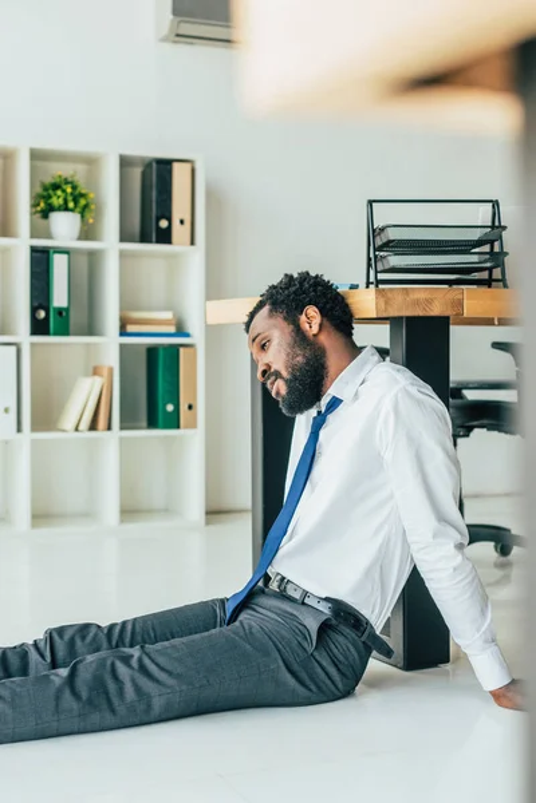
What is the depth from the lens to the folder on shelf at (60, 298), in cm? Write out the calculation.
Edges: (59, 251), (58, 335)
Real size across the view ≈ 36.5 cm
Size in the image = √((59 − 58)² + (335 − 251)²) = 84 px
Focal length ≈ 1050 px
Distance = focal length × real size / size in the image = 1050 × 36.5 / 84 = 456.2 cm
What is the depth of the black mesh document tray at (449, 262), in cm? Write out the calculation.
Edges: (376, 265), (504, 264)
Real size across the view ≈ 30.7 cm
Size in the image = √((504 − 376)² + (265 − 264)²) = 128 px
Distance = focal length × real size / size in the image = 1050 × 30.7 / 128 = 251.8 cm
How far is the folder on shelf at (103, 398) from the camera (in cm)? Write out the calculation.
Edges: (102, 365), (102, 431)
Real size across the view ≈ 29.0 cm
Size in the image = 431 − 365 = 66 px
Distance = focal length × real size / size in the image = 1050 × 29.0 / 66 = 461.4 cm
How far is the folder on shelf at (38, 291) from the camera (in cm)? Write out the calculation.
Edges: (40, 248), (40, 335)
Real size across the view ≈ 37.6 cm
Size in the image = 335 − 248 = 87 px
Distance = focal length × real size / size in the image = 1050 × 37.6 / 87 = 453.8 cm
